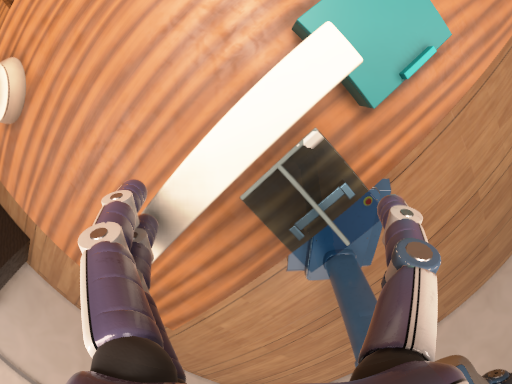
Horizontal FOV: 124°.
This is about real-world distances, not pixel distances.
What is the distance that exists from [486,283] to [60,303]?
16.432ft

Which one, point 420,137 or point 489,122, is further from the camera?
point 489,122

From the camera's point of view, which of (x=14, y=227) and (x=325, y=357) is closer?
(x=14, y=227)

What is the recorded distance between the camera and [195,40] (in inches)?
13.11

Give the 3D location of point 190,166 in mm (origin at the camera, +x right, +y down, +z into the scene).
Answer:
(-35, -14, 123)

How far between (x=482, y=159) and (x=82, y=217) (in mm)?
2268

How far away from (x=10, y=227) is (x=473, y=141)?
155.29 inches

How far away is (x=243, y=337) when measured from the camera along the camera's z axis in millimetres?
1916

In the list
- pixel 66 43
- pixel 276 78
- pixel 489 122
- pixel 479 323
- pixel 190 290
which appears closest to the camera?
pixel 276 78

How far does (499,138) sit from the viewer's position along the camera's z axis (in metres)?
1.108

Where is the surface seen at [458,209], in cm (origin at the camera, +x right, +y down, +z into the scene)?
(156.7, 13.5, 135.9)

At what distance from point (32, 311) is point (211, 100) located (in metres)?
2.787

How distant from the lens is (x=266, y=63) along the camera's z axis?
0.352 m

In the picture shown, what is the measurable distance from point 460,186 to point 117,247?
6.443 feet

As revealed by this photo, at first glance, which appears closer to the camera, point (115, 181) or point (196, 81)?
point (196, 81)

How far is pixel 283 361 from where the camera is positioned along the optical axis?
215.5 centimetres

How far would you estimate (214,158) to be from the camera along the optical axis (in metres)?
0.122

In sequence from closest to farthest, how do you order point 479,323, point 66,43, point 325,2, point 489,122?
1. point 325,2
2. point 66,43
3. point 489,122
4. point 479,323

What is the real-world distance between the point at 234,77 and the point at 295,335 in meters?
2.209

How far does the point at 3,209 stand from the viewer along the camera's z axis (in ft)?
4.515

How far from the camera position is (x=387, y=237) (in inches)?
3.79

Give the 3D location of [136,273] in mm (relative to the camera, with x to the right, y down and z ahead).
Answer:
(-36, 25, 62)

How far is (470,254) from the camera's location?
1.570 metres
